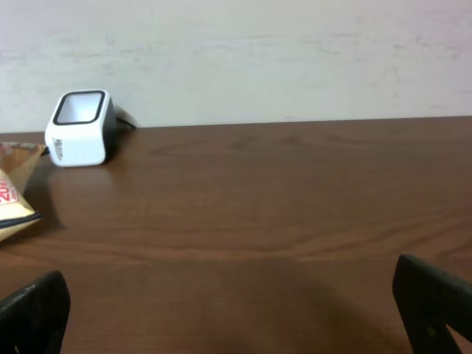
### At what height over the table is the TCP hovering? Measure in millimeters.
159 mm.

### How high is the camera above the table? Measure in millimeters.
239 mm.

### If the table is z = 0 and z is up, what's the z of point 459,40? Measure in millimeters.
133 mm.

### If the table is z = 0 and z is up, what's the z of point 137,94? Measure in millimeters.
65 mm.

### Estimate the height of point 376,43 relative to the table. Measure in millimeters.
135 mm.

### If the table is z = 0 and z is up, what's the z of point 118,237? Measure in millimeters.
0 mm.

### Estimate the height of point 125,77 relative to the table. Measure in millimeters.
97 mm.

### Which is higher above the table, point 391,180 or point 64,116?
Point 64,116.

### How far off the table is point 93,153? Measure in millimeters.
22 mm.

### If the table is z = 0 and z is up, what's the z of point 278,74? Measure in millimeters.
89 mm.

